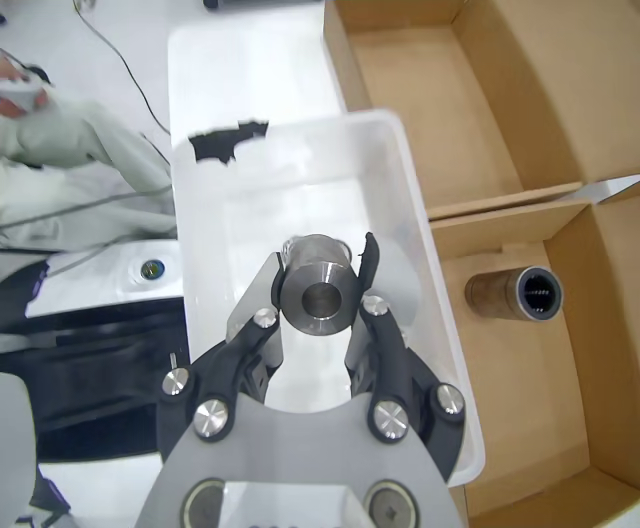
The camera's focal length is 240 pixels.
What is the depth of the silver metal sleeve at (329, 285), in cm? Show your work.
Actual size ≈ 3.3 cm
Opposite edges: (283, 283), (359, 287)
Size in pixels = √((359 - 283)² + (287 - 283)²) = 76 px
Depth = focal length · actual size / size in pixels = 240 · 3.3 / 76 = 10.4 cm
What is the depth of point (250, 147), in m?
0.209
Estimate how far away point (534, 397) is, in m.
0.243
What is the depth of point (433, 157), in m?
0.293
